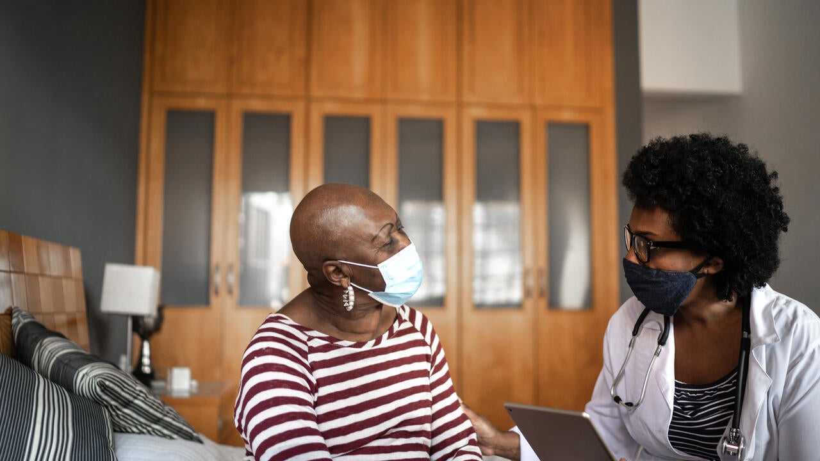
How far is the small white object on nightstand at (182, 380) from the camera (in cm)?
290.6
